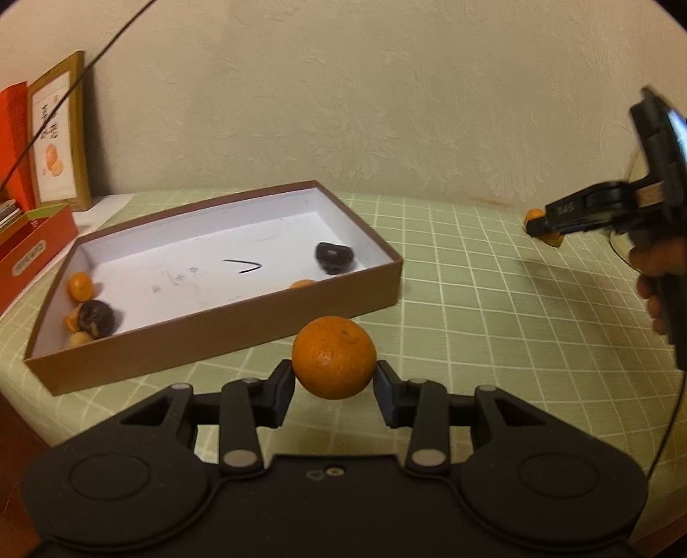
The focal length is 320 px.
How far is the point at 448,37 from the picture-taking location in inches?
12.70

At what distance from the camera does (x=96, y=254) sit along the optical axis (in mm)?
321

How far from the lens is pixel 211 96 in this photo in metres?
0.42

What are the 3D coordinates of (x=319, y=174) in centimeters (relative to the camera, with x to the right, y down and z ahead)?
(-2.8, -18.6, 49.0)

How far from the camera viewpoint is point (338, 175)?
0.49 m

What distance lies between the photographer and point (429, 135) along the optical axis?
0.42 m

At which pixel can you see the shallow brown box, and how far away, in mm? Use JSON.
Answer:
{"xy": [275, 318], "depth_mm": 231}

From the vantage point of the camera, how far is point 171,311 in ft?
0.87

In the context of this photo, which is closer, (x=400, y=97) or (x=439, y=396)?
(x=439, y=396)

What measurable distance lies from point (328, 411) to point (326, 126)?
0.41 m

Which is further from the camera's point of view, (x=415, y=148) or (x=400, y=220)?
(x=415, y=148)

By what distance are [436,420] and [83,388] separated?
263mm

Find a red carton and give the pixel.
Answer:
(30,253)

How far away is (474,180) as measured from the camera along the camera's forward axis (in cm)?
44.9

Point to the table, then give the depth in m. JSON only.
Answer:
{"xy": [494, 301], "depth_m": 0.283}

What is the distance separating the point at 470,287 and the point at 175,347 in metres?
0.27

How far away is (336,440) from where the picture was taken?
17.9cm

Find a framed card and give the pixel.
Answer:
(58,133)

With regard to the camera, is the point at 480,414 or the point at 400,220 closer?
the point at 480,414

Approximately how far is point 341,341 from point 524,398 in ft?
0.52

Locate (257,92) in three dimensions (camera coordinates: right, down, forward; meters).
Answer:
(-0.122, -0.308, 0.417)
